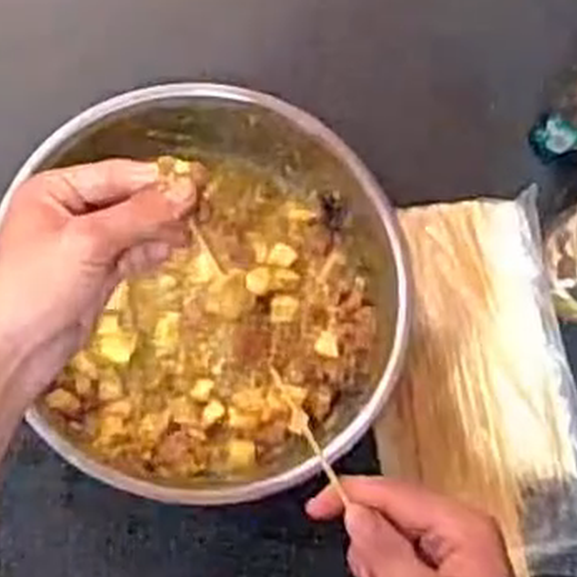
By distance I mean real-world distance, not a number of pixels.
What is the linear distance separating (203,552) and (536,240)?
1.149 feet

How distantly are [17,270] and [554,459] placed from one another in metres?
0.47

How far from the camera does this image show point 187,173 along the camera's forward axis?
18.14 inches

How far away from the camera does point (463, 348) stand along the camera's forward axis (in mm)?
776

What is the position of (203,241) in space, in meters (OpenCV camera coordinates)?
(-0.064, -0.035, 0.753)

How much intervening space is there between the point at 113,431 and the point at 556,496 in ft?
1.03

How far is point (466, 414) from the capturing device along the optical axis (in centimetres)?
76.9

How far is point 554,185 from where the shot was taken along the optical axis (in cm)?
81.0

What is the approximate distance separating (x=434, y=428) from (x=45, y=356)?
0.39m

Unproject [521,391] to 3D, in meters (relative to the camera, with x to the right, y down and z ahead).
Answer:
(0.164, 0.072, 0.773)

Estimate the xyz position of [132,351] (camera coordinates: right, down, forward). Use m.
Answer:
(-0.113, 0.045, 0.726)

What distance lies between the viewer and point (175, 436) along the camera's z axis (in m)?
0.72

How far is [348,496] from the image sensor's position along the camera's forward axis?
50.3 centimetres

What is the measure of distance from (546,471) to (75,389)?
338mm

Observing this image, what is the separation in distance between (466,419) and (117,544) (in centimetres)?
27.7

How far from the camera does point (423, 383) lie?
0.77 metres

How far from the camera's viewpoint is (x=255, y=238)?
2.506 ft

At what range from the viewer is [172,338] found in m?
0.73
